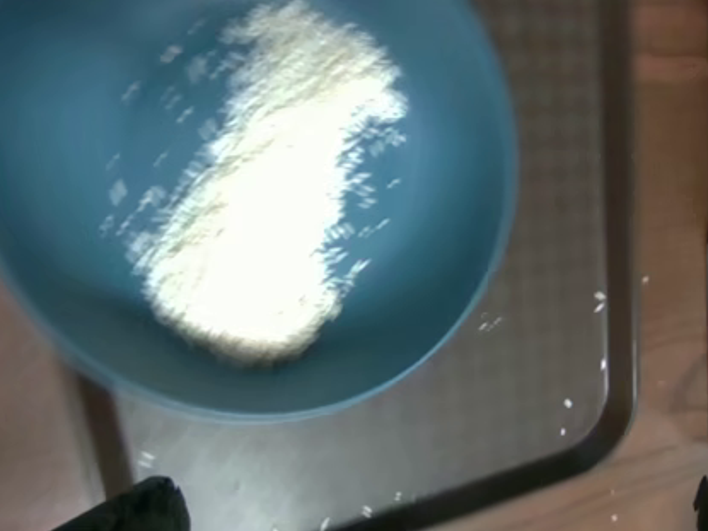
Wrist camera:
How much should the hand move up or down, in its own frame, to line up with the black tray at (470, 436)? It's 14.0 centimetres down.
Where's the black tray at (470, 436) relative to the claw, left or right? The black tray at (470, 436)? right.
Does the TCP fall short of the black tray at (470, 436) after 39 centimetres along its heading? no
